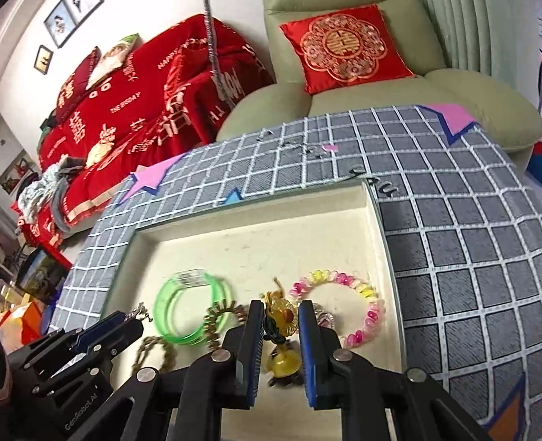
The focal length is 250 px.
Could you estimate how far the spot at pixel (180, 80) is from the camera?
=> 0.868 metres
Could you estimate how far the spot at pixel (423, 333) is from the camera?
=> 0.139 metres
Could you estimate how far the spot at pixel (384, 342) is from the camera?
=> 0.145 metres
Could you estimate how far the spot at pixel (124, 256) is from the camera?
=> 0.274 metres
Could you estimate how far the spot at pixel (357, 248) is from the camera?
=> 0.207 metres
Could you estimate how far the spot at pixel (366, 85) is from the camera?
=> 0.701 metres
